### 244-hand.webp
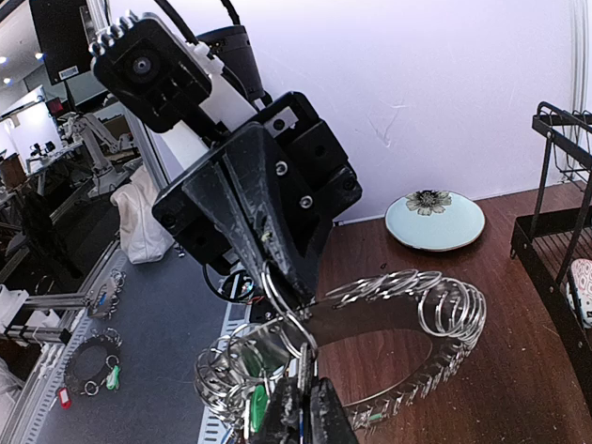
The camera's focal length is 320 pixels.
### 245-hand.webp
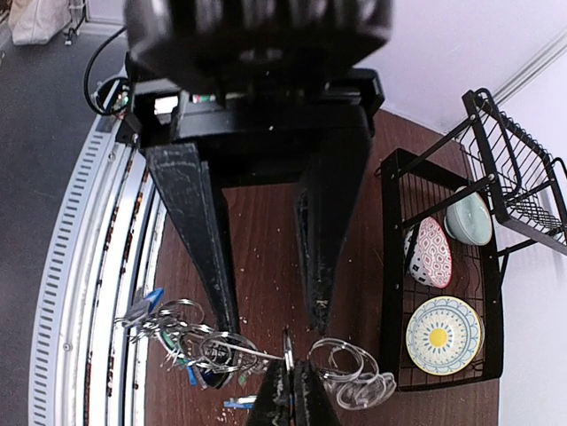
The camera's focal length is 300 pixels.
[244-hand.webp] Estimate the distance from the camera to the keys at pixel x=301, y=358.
about 9.3 centimetres

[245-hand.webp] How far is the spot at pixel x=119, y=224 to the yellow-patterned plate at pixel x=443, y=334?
about 52.0 centimetres

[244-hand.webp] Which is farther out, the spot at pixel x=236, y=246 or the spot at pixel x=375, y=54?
the spot at pixel x=375, y=54

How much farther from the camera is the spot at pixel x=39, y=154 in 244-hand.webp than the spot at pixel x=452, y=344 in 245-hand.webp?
244.6 centimetres

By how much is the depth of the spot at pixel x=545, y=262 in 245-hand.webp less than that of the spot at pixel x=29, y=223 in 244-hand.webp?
105.3 centimetres

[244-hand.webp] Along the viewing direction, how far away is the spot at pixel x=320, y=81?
about 57.9 centimetres

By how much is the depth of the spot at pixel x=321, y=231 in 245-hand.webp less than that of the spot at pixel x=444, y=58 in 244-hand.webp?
42.5 centimetres

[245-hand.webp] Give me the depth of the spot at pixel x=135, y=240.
about 36.5 centimetres

